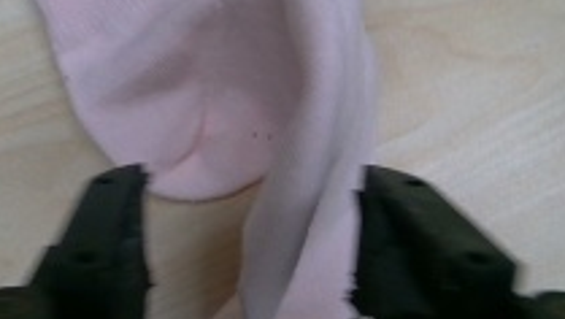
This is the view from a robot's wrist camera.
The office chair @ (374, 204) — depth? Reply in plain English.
I can't find the office chair in this picture.
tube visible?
no
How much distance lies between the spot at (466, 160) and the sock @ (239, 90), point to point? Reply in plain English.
The spot at (466, 160) and the sock @ (239, 90) are 2.5 inches apart.
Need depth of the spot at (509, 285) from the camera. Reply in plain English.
Relative to the camera, the spot at (509, 285) sits at a depth of 3.1 inches.
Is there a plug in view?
no
